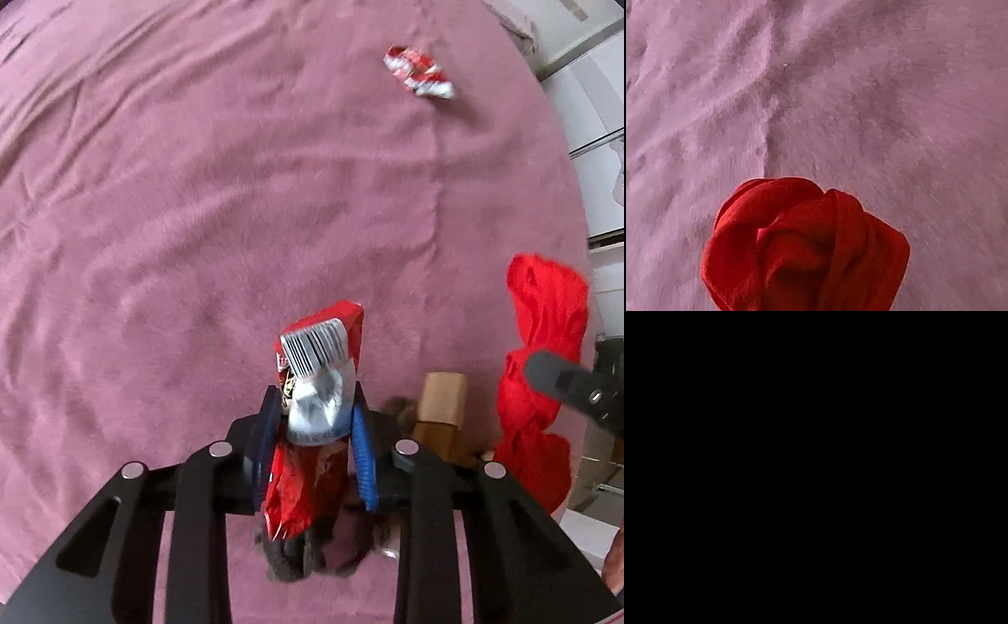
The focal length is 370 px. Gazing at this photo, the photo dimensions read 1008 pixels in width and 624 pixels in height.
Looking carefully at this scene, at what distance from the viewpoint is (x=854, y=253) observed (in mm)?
98

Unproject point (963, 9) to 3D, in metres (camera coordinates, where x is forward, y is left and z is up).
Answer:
(0.213, -0.098, 0.099)

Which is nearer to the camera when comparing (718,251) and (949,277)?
(718,251)

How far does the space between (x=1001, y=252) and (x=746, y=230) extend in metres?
0.13

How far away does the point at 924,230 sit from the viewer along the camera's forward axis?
0.587 feet

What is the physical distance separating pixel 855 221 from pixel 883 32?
15.8cm

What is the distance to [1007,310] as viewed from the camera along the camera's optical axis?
153 mm

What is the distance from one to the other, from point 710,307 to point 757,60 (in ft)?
0.54

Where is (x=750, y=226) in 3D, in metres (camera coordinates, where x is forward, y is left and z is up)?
(0.099, 0.018, -0.020)

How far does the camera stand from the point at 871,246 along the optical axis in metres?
0.10

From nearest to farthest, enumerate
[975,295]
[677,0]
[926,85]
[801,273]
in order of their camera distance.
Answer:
[801,273], [975,295], [926,85], [677,0]

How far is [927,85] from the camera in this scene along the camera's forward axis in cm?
20.4

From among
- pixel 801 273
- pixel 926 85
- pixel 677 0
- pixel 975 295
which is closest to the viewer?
pixel 801 273

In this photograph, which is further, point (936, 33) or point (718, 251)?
point (936, 33)

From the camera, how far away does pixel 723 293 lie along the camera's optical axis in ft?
0.30

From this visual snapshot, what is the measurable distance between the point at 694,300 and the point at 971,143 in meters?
0.19

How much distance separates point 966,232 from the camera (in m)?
0.17

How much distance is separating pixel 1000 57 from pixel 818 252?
17.5 cm

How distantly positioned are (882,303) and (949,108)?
13.2 centimetres

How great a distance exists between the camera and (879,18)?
0.743ft

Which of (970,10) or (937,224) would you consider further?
(970,10)

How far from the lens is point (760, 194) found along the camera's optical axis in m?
0.10

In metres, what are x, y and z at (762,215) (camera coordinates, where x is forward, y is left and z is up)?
(0.101, 0.015, -0.017)
